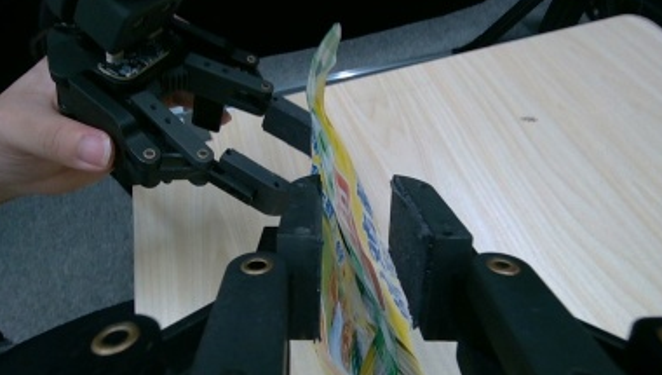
From where the picture was taken, the spot at x=502, y=184 is about 33.1 centimetres away.
Relative to the camera, the spot at x=13, y=262 sits at a depth of 97.1 centimetres.
Relative to the camera, the spot at x=140, y=218 sits at a depth of 32.5 centimetres.
As far as I can tell, the spot at x=169, y=25 is 20.1 centimetres from the camera.
Measured from the camera, the spot at x=72, y=306 sits behind the spot at x=533, y=217 by 59.3 centimetres.
Seen from the camera, the spot at x=234, y=328 lies at a depth of 5.5 centimetres.
